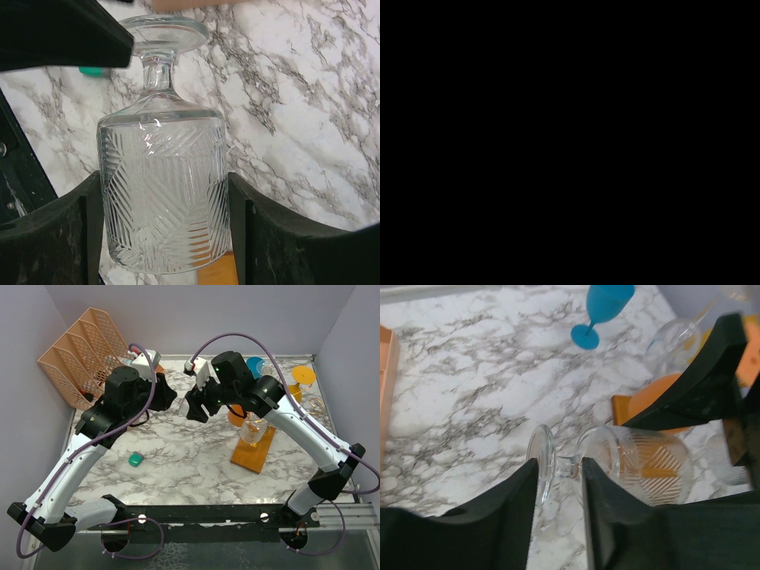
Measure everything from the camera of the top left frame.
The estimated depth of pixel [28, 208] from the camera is forty-four centimetres.
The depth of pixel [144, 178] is eleven centimetres.
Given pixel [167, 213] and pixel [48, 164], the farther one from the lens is pixel [48, 164].
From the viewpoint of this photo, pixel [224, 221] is thirteen centimetres away.
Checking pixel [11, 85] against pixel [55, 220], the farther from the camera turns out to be pixel [11, 85].
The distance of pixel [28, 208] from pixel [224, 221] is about forty-four centimetres.
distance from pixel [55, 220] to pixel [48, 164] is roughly forty-two centimetres
